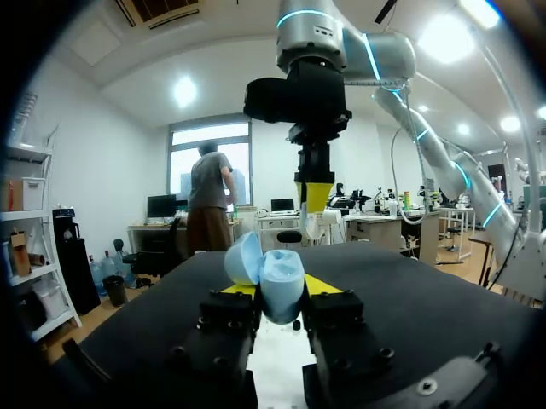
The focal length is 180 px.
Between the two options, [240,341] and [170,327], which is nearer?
[240,341]

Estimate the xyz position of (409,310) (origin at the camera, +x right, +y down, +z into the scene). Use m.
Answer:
(0.197, 0.156, 0.187)

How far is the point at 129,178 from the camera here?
6.098ft

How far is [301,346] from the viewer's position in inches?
6.41

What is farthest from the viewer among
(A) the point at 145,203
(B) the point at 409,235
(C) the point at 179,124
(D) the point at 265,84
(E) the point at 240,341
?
(C) the point at 179,124

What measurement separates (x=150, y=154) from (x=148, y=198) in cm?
81.1

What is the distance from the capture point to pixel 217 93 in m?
1.999

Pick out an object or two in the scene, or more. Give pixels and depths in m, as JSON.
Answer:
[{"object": "case", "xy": [281, 274], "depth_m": 0.095}]

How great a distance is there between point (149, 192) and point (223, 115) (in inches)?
71.28

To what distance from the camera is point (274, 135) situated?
2.823m

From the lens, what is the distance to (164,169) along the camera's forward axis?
2.758 meters

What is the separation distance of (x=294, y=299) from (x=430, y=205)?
222.6 cm

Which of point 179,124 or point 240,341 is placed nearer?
point 240,341

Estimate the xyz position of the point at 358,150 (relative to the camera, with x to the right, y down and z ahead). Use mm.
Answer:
(1312, -978, 2722)

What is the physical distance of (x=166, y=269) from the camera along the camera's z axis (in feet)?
4.086

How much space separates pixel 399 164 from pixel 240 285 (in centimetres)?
358.8

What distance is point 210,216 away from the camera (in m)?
1.334

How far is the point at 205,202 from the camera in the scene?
1.333 metres
